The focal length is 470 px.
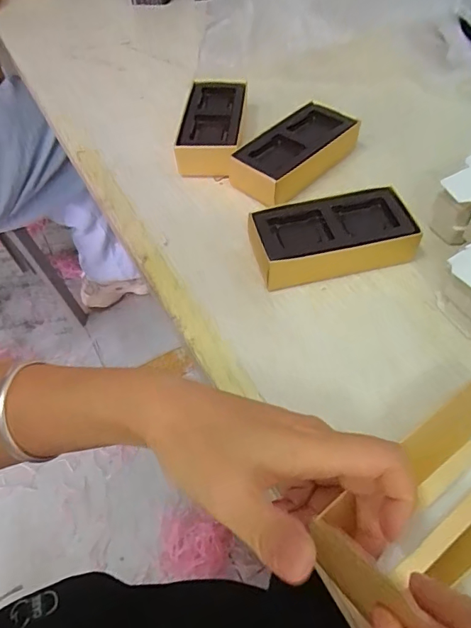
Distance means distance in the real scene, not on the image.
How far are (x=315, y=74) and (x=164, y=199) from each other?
0.230 metres

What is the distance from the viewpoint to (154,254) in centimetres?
37.4

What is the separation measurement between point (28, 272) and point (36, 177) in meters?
0.552

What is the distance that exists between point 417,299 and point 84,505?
2.906ft

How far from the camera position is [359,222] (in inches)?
13.63

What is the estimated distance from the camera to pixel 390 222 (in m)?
0.344

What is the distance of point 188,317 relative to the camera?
333 millimetres

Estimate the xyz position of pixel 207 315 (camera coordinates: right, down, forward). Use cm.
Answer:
(-2.0, 0.1, 33.2)

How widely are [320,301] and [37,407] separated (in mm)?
201

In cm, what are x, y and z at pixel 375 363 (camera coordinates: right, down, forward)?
(9.2, 3.2, 30.8)

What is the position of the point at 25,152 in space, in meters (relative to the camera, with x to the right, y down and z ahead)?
(-0.356, -0.273, 0.796)

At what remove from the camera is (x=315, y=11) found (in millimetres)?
493

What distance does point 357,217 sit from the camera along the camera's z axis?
0.350 metres

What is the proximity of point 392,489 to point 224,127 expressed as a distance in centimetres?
34.7

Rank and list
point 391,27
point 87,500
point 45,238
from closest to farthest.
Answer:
point 391,27 < point 87,500 < point 45,238

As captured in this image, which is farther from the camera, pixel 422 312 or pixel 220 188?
pixel 220 188

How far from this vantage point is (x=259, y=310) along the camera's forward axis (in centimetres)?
33.9

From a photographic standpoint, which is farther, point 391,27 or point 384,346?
point 391,27

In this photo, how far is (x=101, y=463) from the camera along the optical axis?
99.0 cm

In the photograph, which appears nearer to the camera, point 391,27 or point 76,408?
point 76,408

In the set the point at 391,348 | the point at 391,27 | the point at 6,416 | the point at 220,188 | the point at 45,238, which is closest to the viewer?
the point at 6,416

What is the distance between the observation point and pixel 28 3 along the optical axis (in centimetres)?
69.8

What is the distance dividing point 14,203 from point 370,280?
0.692 meters
